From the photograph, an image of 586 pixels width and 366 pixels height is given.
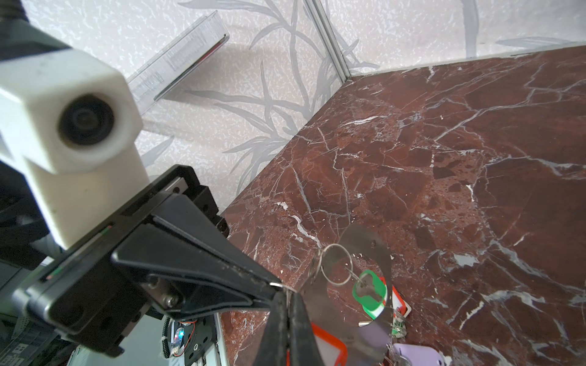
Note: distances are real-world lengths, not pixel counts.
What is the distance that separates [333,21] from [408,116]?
44.2 centimetres

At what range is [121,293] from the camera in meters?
0.118

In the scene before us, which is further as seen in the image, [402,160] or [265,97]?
[265,97]

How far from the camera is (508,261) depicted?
21.5 centimetres

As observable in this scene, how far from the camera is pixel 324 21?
2.219 ft

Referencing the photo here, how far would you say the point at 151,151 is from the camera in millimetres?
607

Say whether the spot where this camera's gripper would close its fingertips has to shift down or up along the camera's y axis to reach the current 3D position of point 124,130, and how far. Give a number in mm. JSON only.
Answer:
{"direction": "up", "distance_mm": 74}

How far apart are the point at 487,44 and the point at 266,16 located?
55.5cm

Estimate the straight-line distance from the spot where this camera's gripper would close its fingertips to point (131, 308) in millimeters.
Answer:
98

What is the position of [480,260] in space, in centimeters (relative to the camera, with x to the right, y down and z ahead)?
(21.8, 7.9, 23.0)

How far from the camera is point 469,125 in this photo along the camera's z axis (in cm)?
33.8

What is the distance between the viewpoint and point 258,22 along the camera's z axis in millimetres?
622

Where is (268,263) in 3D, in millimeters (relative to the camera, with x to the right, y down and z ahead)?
(-34, 149, 416)

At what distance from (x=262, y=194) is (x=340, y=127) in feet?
0.916

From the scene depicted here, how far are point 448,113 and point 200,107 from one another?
2.029ft

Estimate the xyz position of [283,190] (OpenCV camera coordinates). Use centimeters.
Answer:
(-0.4, 1.6, 54.1)

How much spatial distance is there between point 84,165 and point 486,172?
15.98 inches

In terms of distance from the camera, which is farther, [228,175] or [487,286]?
[228,175]

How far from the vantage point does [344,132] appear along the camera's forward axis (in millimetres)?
539

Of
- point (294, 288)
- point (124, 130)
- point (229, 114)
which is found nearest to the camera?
point (124, 130)

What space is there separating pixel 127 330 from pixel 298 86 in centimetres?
75.2

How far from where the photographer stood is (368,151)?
1.448ft

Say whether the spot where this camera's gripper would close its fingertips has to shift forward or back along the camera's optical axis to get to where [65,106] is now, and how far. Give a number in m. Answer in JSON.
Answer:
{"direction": "back", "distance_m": 0.023}

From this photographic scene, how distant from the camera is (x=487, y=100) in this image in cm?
34.6

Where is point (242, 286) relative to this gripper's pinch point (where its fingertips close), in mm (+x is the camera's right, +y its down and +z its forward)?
(-20, -5, 4)

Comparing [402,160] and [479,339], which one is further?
[402,160]

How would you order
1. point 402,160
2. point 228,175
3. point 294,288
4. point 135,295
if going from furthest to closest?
point 228,175 > point 402,160 > point 294,288 > point 135,295
